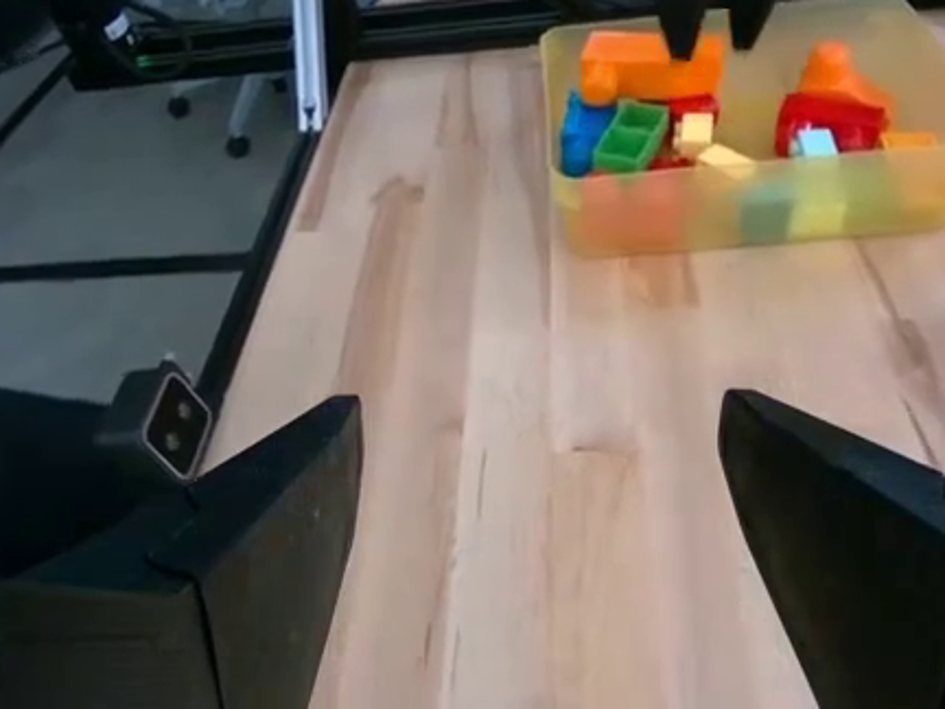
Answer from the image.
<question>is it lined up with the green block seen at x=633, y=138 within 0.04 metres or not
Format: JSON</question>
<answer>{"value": false}</answer>
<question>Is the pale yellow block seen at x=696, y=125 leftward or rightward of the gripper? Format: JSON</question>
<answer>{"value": "right"}</answer>
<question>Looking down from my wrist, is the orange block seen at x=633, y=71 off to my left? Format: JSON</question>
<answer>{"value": false}</answer>
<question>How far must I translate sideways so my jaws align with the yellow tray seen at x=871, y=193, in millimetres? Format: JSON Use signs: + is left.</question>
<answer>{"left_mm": -206}</answer>
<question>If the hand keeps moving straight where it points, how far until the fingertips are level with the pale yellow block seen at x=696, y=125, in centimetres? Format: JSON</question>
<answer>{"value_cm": 39.0}</answer>
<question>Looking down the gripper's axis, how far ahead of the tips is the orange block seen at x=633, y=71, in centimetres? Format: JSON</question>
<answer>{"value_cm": 41.5}</answer>
